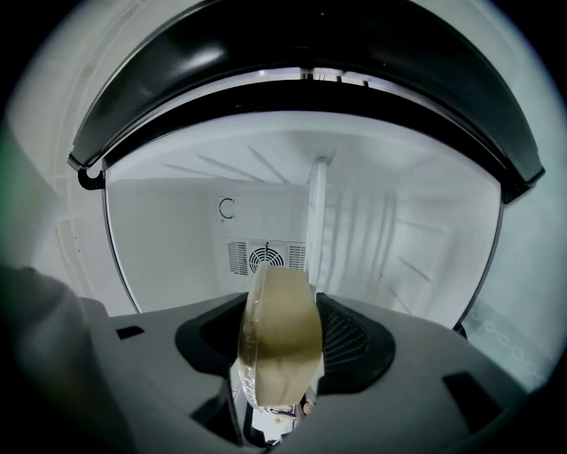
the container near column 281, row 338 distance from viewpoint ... 72 millimeters
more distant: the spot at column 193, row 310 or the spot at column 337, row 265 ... the spot at column 337, row 265
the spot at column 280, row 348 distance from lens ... 66 millimeters
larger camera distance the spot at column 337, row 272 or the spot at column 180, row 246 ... the spot at column 337, row 272
